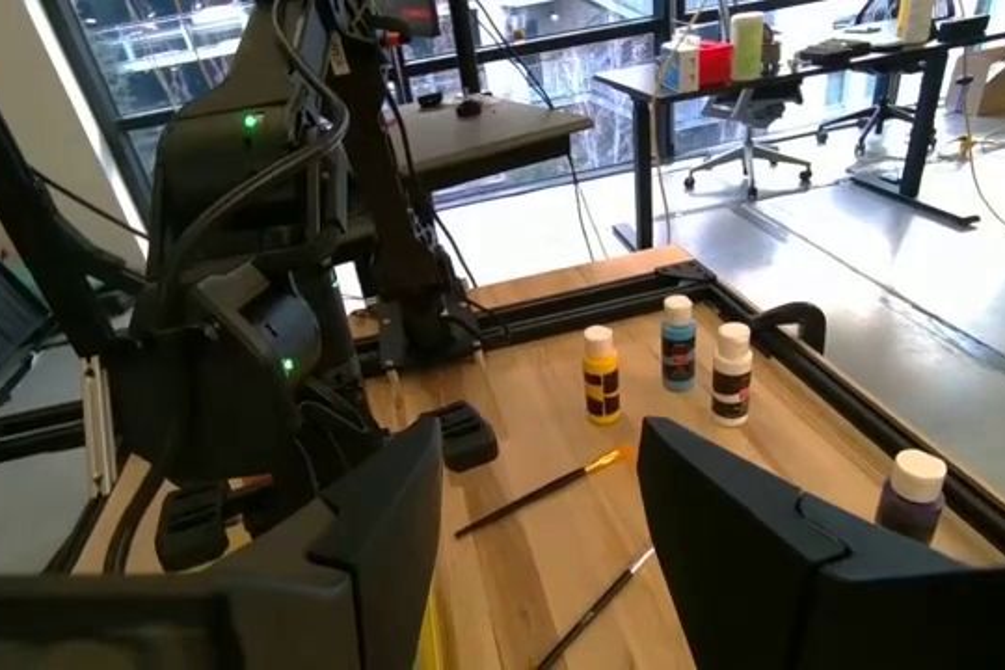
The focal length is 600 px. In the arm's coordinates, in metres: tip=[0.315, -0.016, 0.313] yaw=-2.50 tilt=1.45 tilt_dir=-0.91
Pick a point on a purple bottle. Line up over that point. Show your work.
Purple bottle: at (912, 492)
Going straight down, the gripper lands: below the picture
Offset right in the picture: about 0.216 m
Offset up in the picture: about 0.199 m
Picture right, in the arm's axes = (cos(yaw), sin(yaw)) = (cos(-2.50), sin(-2.50)) = (-0.801, -0.598)
Picture up, in the arm's axes = (-sin(yaw), cos(yaw)) = (0.598, -0.801)
Move = offset right * picture right + offset up * picture up = 0.216 * (-0.801, -0.598) + 0.199 * (0.598, -0.801) = (-0.054, -0.289) m
New position = tip + move = (0.315, -0.016) + (-0.054, -0.289) = (0.261, -0.305) m
Length of the move = sqrt((-0.054)^2 + (-0.289)^2) = 0.294 m
Lined up before the move (within 0.02 m)? 0.294 >= 0.02, so no
